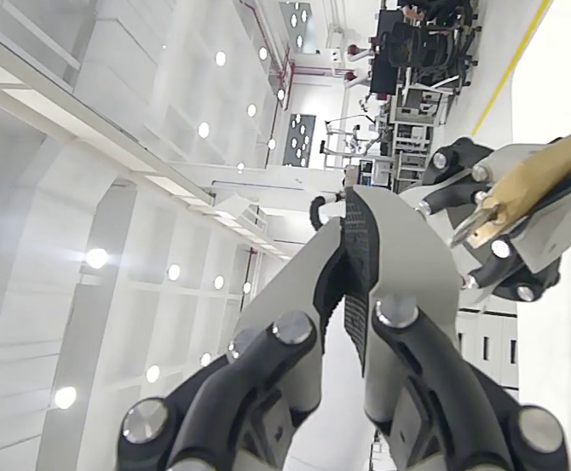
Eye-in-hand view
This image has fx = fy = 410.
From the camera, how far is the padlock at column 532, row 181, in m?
0.131 m

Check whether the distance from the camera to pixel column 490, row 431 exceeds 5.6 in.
no

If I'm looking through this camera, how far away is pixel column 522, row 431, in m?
0.067 m

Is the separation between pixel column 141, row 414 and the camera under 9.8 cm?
yes

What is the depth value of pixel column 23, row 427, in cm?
344.0 cm

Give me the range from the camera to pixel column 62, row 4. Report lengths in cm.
341.9 cm

